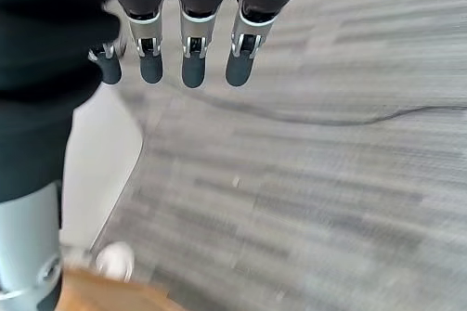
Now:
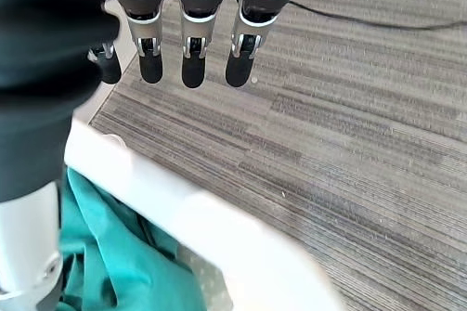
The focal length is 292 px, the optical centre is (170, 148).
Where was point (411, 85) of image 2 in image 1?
[372, 175]
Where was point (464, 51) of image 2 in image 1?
[415, 136]
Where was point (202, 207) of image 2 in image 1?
out of view
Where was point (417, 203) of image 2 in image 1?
[405, 297]
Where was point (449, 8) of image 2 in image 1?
[392, 98]
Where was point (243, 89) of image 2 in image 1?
[228, 194]
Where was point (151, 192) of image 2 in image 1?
out of view
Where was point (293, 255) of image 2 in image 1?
out of view
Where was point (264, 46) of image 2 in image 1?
[240, 153]
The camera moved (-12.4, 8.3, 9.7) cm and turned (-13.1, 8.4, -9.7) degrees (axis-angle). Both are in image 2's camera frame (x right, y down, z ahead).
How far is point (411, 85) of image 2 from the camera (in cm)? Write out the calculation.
Same point in image 1: (372, 175)
Lens distortion: small
Corrected for the turn = (372, 175) rotated by (13.1, -8.4, 9.7) degrees = (312, 136)
Parallax in x = 312 - 411 = -99 px
Pixels from centre = 312 - 170 = 142 px
Depth = (focal length * move right - pixels from centre * move ahead) / parallax = (292 * (-12.4) - 142 * 9.7) / (-99) = (-3620.8 - 1377.4) / (-99) = -4998.2 / (-99) = 50.5 cm
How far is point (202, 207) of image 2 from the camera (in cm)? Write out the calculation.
Same point in image 1: out of view, so can't triangulate
Depth by eye ~ 8.6 cm
